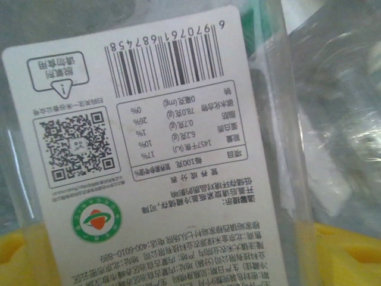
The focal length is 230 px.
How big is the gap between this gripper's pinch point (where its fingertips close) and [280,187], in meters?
0.076

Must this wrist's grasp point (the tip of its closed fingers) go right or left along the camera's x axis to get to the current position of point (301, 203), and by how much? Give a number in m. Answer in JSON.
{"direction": "right", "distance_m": 0.069}

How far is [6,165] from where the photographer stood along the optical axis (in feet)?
0.466

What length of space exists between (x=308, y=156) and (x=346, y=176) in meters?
0.029

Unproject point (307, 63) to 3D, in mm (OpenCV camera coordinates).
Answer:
(72, -49, 145)

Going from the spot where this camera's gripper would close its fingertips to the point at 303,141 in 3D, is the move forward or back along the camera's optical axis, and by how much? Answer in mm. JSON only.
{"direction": "forward", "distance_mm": 54}

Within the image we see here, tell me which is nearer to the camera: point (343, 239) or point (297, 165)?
point (343, 239)

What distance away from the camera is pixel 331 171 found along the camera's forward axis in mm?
149

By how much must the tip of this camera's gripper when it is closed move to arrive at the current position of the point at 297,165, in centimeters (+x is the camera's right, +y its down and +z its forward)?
(6.6, -1.9, 5.4)

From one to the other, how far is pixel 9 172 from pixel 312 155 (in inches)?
7.48

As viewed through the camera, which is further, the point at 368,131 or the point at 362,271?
the point at 368,131

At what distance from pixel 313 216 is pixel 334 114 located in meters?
0.067

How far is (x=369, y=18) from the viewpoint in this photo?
0.145 m

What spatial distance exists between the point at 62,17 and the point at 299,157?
0.170 metres

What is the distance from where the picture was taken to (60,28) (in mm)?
141

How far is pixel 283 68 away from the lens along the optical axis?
5.67 inches

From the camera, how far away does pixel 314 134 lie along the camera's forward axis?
14.7cm

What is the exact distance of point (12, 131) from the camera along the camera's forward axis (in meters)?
0.140

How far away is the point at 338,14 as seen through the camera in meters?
0.144

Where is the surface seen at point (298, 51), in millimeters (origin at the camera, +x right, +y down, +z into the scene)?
(66, -56, 145)

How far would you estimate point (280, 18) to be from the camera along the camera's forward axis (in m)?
0.143

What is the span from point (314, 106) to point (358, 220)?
0.264ft

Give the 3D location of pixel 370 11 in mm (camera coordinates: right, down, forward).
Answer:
(111, -81, 145)

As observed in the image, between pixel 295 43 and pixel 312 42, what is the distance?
1.1 cm
